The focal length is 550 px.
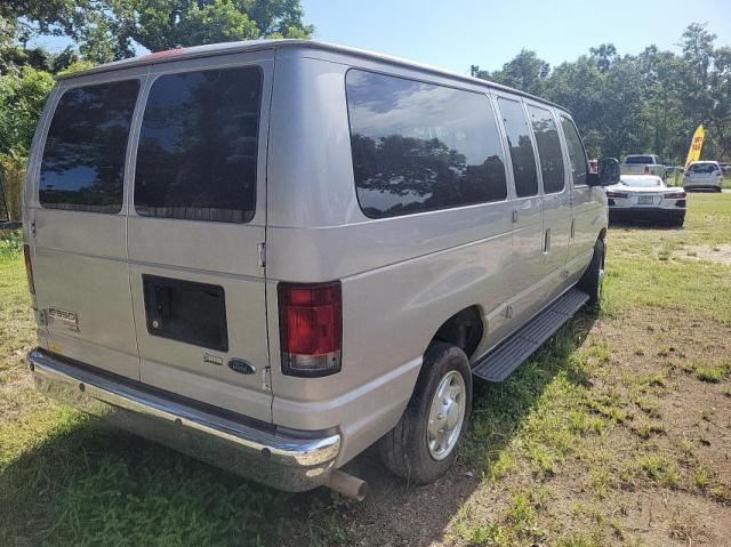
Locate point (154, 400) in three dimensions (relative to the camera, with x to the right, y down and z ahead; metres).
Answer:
(-1.00, 0.60, 2.60)

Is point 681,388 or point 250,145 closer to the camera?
point 250,145

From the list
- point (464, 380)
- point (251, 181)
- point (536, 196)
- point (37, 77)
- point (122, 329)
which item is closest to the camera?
point (251, 181)

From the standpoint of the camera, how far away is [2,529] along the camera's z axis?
2674 millimetres

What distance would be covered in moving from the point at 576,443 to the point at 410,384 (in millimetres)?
1492

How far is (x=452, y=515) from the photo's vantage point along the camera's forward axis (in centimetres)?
287

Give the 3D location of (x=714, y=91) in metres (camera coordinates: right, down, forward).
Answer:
(28.08, -14.62, 44.38)

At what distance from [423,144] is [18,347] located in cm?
418

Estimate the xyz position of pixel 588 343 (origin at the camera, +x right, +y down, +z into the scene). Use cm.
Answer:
(216, 68, 534)

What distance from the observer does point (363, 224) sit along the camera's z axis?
2.30m

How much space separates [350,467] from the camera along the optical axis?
325 centimetres

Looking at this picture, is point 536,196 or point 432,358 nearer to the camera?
point 432,358

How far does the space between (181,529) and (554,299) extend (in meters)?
3.88

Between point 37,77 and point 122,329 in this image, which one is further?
point 37,77

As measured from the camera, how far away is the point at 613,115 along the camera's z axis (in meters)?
45.6

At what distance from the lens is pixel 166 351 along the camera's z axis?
2574 mm

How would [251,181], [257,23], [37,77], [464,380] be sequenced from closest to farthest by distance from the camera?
[251,181] < [464,380] < [37,77] < [257,23]

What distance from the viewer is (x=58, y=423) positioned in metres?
3.58

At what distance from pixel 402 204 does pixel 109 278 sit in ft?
4.80

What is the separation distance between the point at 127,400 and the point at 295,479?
3.21ft

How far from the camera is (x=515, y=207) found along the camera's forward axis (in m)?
3.69

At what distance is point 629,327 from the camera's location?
5.80 m

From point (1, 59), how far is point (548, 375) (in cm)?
1872
